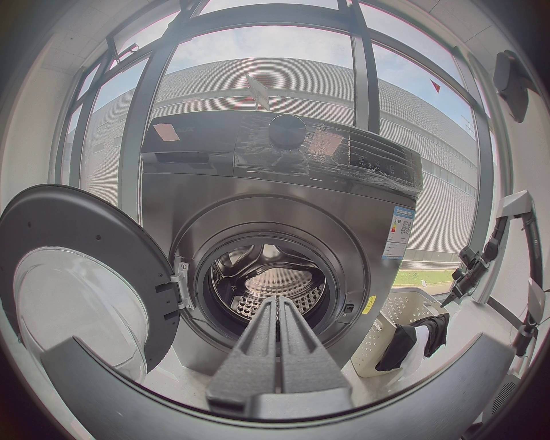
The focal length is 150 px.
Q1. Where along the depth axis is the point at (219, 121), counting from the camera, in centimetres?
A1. 21.9 centimetres.

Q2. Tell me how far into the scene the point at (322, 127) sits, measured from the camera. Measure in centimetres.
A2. 21.9 centimetres.

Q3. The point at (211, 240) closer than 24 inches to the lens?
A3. Yes.

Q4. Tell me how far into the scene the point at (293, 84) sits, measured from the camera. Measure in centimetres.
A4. 67.2 centimetres.

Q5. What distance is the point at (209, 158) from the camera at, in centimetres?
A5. 22.7 centimetres.

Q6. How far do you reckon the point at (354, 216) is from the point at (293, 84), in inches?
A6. 35.4 inches.

